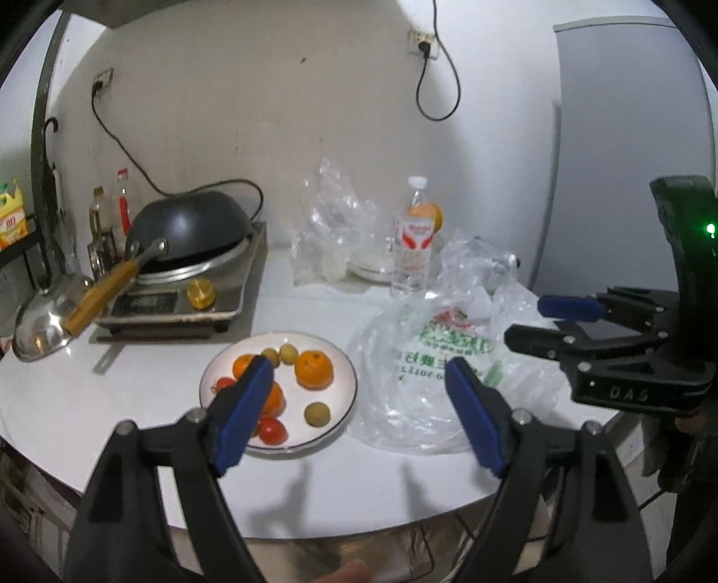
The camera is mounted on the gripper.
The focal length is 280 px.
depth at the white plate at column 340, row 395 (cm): 28.6
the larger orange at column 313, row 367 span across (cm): 4.2
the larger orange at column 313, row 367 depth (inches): 11.3
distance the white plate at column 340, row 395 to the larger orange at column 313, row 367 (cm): 4.4
